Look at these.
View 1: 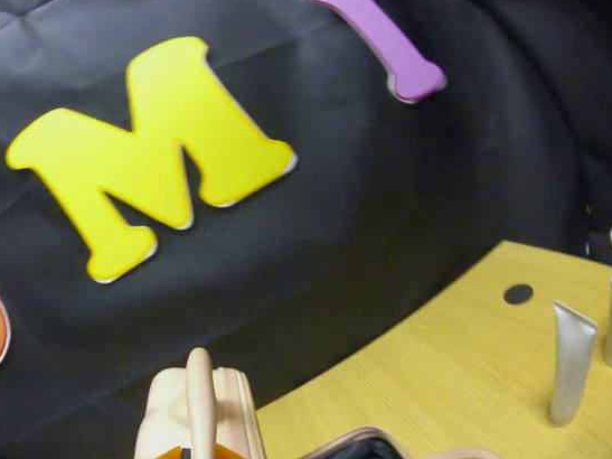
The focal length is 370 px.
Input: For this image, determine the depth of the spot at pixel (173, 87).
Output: 43.6 cm
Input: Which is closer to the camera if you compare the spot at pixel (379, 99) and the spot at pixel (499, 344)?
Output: the spot at pixel (499, 344)
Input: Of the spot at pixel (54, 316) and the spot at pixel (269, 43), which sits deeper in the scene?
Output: the spot at pixel (269, 43)
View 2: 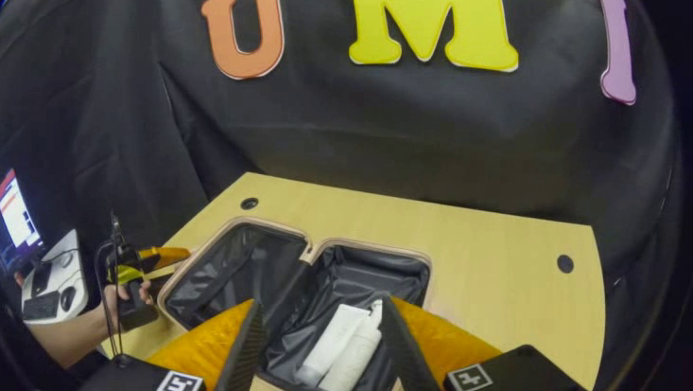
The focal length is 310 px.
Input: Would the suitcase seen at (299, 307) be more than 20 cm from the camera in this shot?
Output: yep
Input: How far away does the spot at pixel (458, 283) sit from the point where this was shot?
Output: 54.7 cm
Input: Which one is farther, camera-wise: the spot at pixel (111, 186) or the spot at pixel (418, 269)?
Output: the spot at pixel (111, 186)
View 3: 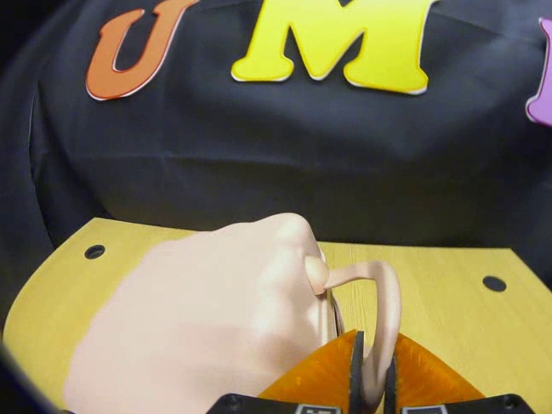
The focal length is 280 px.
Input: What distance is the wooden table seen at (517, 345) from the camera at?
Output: 21.7 cm
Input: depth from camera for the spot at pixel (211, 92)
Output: 42.4 cm
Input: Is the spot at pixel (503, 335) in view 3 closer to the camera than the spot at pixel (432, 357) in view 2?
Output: nope
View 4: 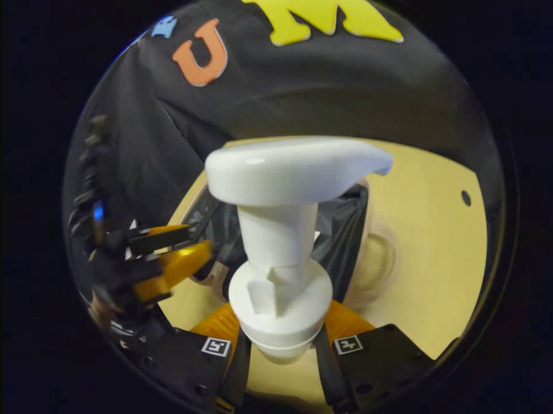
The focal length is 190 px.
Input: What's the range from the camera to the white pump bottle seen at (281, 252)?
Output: 5.6 cm
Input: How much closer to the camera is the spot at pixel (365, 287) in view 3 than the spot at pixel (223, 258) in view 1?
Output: 6.3 cm
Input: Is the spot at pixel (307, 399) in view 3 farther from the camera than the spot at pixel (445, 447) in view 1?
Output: nope
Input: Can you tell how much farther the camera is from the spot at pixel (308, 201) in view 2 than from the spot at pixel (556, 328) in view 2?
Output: 40.7 cm
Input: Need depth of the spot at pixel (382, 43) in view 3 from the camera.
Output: 33.4 cm
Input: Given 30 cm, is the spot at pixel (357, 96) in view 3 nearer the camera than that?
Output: nope
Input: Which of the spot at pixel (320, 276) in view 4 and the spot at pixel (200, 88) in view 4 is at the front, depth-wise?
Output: the spot at pixel (320, 276) in view 4
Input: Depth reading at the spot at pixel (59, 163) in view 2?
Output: 67.9 cm
